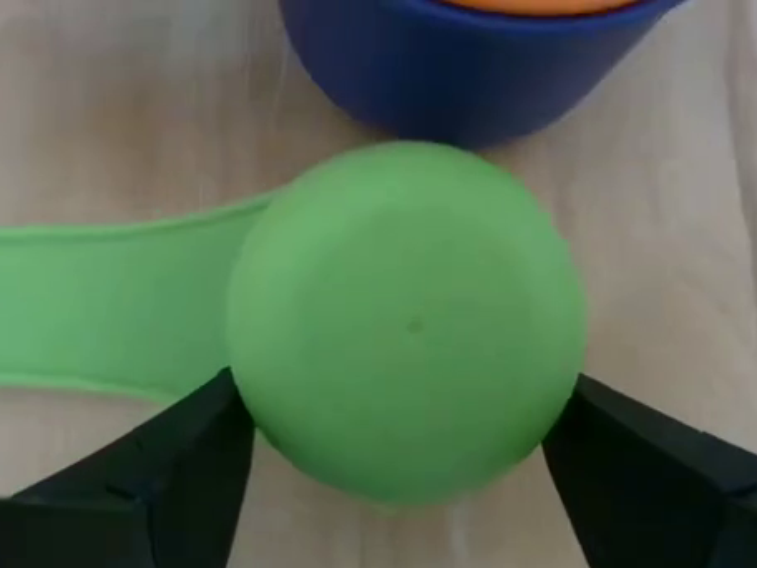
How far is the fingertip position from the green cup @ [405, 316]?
3 centimeters.
